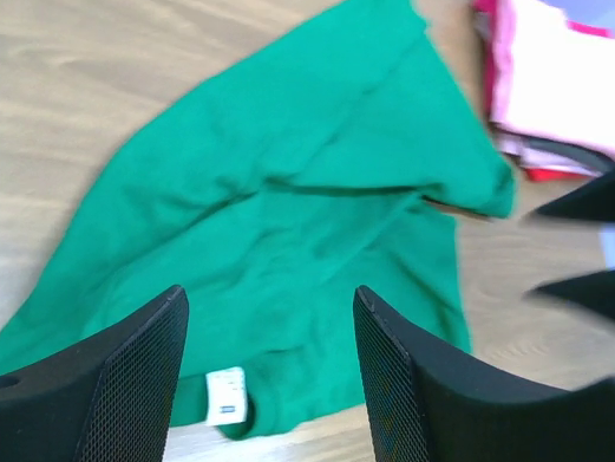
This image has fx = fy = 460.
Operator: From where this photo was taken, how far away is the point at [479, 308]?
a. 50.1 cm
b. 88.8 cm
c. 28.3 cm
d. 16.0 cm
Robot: a
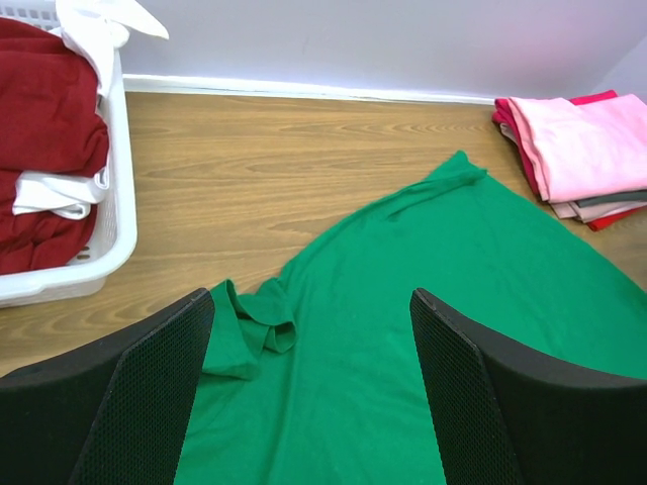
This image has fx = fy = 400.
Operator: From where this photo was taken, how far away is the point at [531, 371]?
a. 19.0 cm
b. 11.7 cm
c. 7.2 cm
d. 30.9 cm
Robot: c
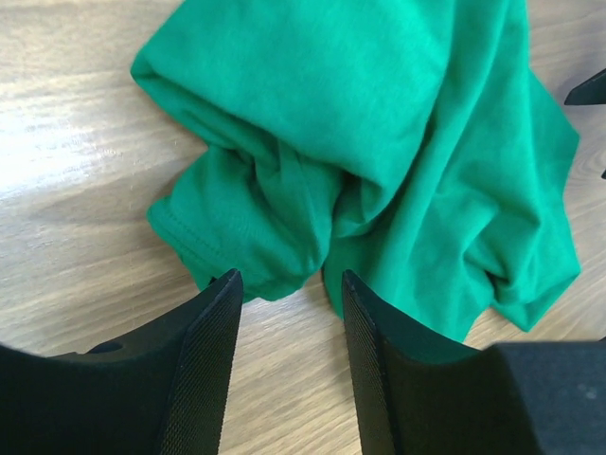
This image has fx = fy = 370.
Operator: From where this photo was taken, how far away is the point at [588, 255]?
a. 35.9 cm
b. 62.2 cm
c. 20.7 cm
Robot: a
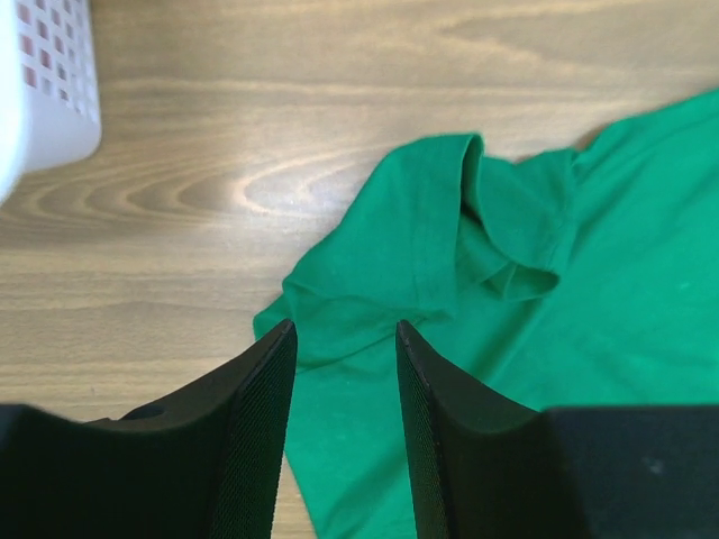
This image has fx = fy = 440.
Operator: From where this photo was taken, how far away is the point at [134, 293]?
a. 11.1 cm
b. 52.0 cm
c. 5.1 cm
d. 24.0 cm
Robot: d
